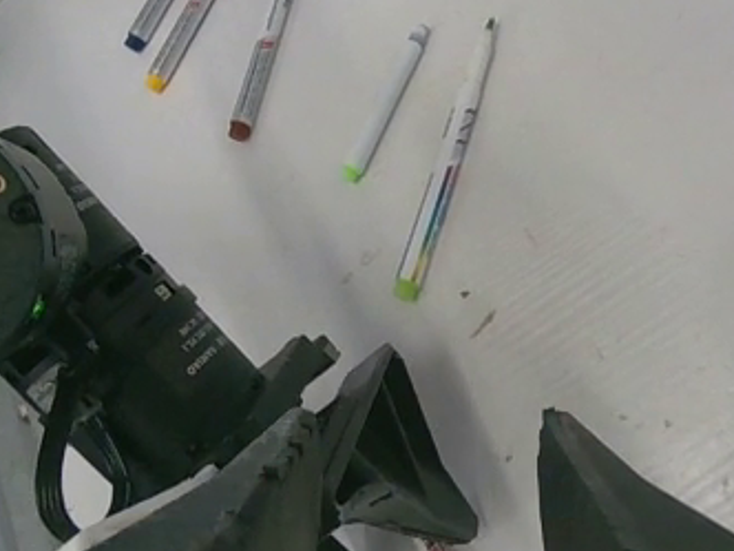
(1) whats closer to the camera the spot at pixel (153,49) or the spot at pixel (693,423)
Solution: the spot at pixel (693,423)
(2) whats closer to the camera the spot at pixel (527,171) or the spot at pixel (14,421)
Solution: the spot at pixel (527,171)
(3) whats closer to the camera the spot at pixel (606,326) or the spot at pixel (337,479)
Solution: the spot at pixel (337,479)
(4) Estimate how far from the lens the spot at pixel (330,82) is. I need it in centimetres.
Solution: approximately 43.9 cm
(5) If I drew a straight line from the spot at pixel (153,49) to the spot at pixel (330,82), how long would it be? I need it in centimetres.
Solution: approximately 13.2 cm
